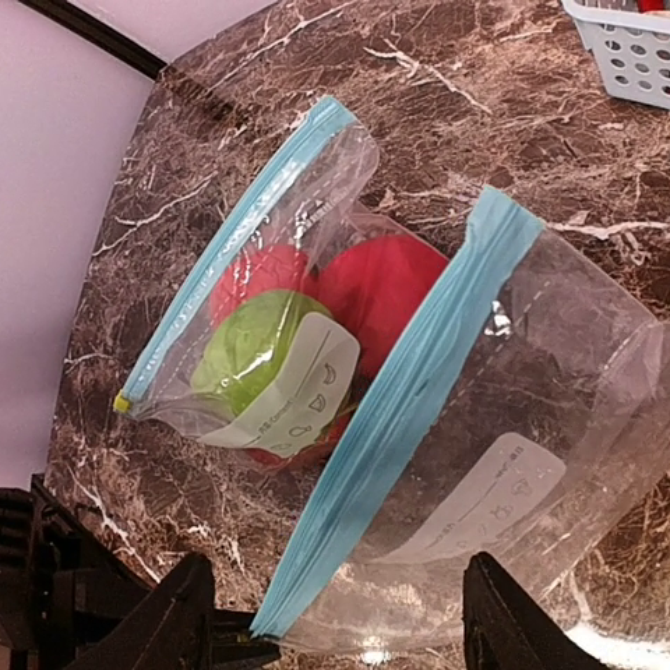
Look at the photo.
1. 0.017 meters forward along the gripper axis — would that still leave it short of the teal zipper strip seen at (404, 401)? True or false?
True.
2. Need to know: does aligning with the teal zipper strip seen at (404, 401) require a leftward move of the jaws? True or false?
False.
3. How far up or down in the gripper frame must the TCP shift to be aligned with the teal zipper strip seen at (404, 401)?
0.022 meters up.
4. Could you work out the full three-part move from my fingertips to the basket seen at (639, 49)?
0.156 meters right, 0.143 meters up and 0.168 meters forward.
